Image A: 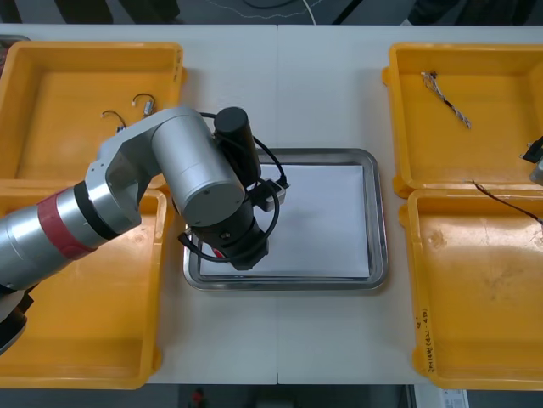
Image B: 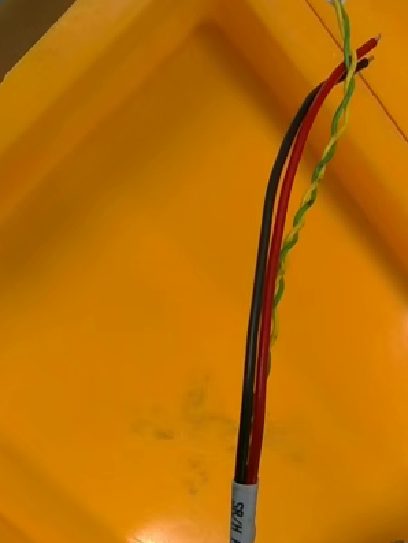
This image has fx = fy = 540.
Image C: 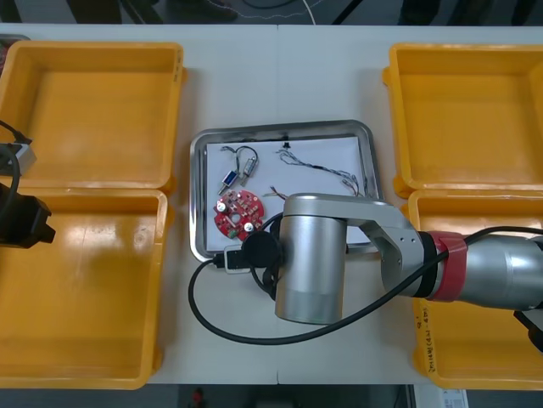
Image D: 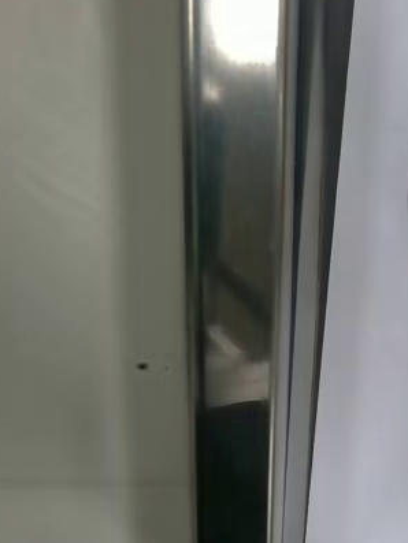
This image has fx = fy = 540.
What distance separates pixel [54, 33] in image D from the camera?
Looks like 89 mm.
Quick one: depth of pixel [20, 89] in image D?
91 mm, roughly.
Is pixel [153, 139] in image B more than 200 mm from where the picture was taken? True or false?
True.
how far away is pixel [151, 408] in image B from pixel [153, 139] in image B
About 138 mm.
